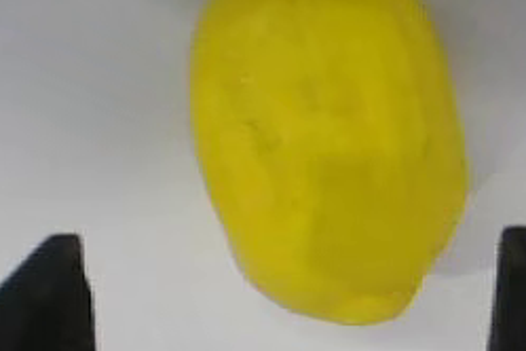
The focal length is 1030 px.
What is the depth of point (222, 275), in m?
0.215
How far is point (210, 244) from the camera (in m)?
0.214
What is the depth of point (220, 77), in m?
0.172
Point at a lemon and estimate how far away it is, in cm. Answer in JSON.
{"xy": [328, 130], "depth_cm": 16.6}
